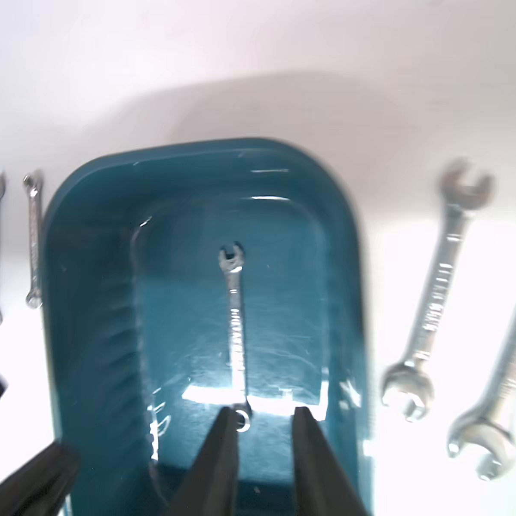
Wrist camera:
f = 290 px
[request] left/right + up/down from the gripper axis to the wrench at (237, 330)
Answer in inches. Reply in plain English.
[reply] To line the gripper up with the wrench at (237, 330) in its own frame, it should move 0.6 inches to the left and 1.7 inches down.
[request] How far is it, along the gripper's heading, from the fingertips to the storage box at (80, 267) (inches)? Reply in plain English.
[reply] The storage box at (80, 267) lies ahead of the gripper tips, along the gripper axis, by 3.4 inches.
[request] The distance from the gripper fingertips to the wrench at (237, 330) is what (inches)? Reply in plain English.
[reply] The wrench at (237, 330) lies roughly 4.2 inches from the fingertips.
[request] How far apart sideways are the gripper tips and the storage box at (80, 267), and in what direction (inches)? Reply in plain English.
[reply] To be in line with the storage box at (80, 267), the fingertips should slide 4.2 inches to the left.
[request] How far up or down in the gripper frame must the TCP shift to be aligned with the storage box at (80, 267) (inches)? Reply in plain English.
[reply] Seen from the wrist camera, the storage box at (80, 267) sits off the gripper axis vertically, at 0.2 inches up.
